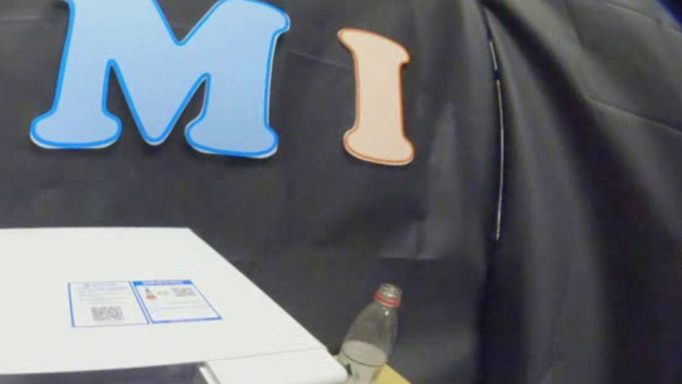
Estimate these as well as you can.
### What's the depth to the spot at (472, 202)? Measure in centimetres.
approximately 90.0 centimeters

### Say which is more distant from the camera: the spot at (95, 335) or the spot at (10, 28).
the spot at (10, 28)

### The spot at (53, 210) is how far from the camera? Measure in centimetres.
approximately 40.5 centimeters

### Camera distance of the spot at (512, 365)? Measure in centimetres.
approximately 82.5 centimeters

### Compute the norm of the vector from the spot at (53, 210) to the spot at (101, 66). Measure in centimetres.
approximately 23.2 centimeters

### How far from the camera would you say the spot at (101, 66) is? Measure in centimetres.
approximately 44.8 centimeters

### I want to know how far the spot at (29, 132) is from the camera. Measure in centimetres.
approximately 38.3 centimeters

